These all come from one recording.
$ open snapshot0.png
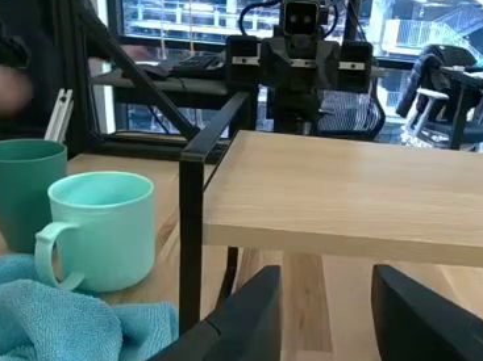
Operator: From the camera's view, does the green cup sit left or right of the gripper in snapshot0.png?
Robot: Left.
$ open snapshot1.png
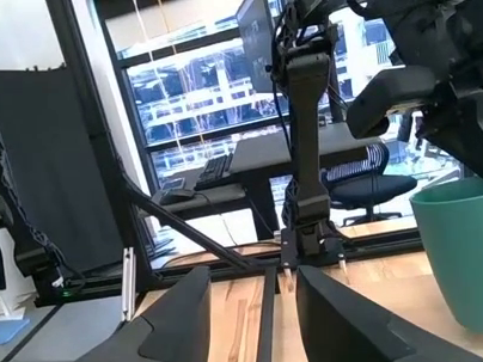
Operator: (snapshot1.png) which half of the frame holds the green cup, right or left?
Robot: Right.
